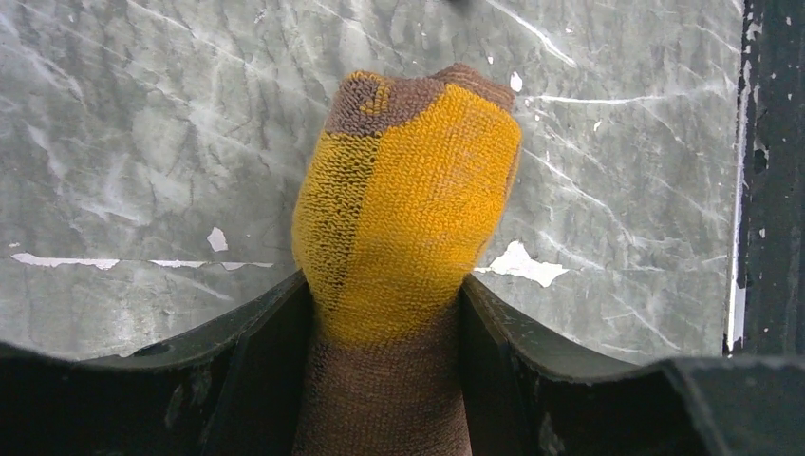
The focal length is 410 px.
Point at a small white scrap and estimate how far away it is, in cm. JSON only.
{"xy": [513, 263], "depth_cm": 18.4}
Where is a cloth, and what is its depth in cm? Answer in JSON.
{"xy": [406, 185], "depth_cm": 10.6}
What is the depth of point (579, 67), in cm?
19.1
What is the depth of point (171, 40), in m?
0.146
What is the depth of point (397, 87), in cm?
10.4
